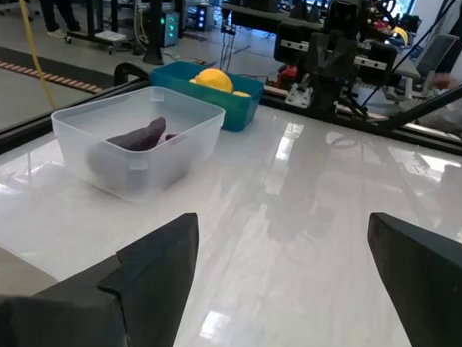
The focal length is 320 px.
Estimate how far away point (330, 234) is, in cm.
36.8
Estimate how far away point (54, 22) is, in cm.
384.2
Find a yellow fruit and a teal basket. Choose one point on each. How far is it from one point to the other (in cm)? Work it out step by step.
Yellow fruit: pixel (213, 78), depth ≈ 55.3 cm
Teal basket: pixel (241, 107), depth ≈ 53.5 cm
Offset across the image ≈ 7.4 cm
Depth offset = 55.3 − 53.5 = 1.8 cm
Total distance = √(offset across the image² + depth offset²) = √(7.4² + 1.8²) = 7.6 cm
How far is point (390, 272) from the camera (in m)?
0.094
